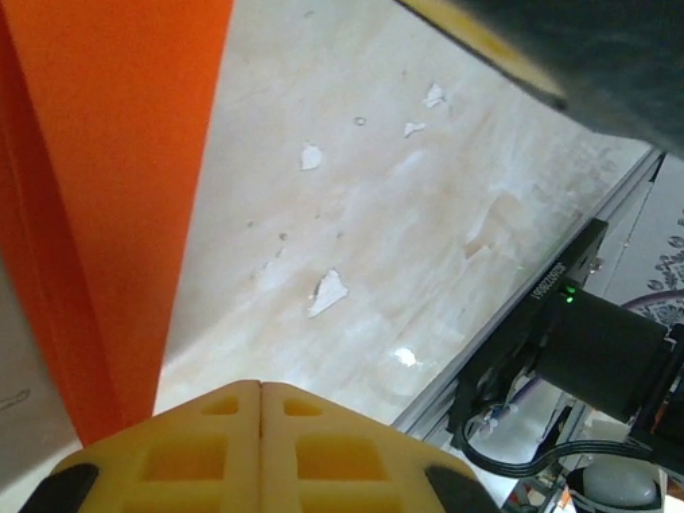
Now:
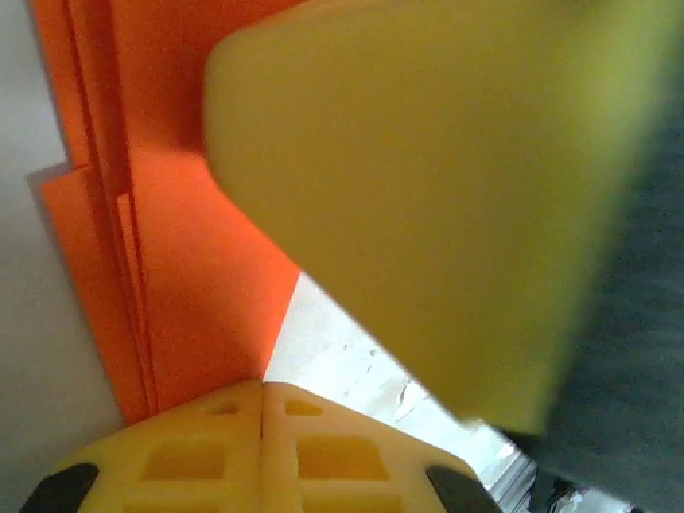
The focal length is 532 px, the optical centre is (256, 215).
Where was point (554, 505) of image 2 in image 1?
[469, 424]
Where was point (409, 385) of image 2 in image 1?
[327, 277]
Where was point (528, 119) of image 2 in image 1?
out of view
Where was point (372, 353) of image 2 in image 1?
[281, 236]
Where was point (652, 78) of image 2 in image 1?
out of view
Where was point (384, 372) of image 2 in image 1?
[295, 260]
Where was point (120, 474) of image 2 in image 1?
on the gripper
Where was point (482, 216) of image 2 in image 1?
out of view
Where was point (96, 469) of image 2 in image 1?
on the gripper
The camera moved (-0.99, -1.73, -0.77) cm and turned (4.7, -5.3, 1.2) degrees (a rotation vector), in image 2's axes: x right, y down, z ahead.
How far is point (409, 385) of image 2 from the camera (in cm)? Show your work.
Match in image 1: (327, 277)
Lens distortion: small
Corrected for the turn = (327, 277) rotated by (-4.7, 5.3, -1.2) degrees = (381, 321)
Shift in y = 321 - 385 = -64 px
Pixels from centre = 321 - 215 = 106 px
Depth = (focal length × move down - pixels from centre × move ahead) / shift = (532 × (-1.73) - 106 × (-0.77)) / (-64) = (-920.36 - (-81.62)) / (-64) = -838.74 / (-64) = 13.1 cm
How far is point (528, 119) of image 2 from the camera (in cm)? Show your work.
Match in image 1: out of view, so can't triangulate
Depth ≈ 2.9 cm
